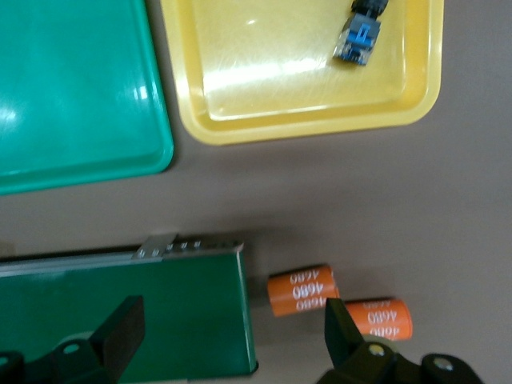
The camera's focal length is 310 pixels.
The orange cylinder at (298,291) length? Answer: Approximately 7.6 centimetres.
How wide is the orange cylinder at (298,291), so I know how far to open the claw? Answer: Approximately 4.6 centimetres.
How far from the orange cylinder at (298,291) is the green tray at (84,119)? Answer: Approximately 31.0 centimetres.
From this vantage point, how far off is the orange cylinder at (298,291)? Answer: Approximately 35.6 centimetres.
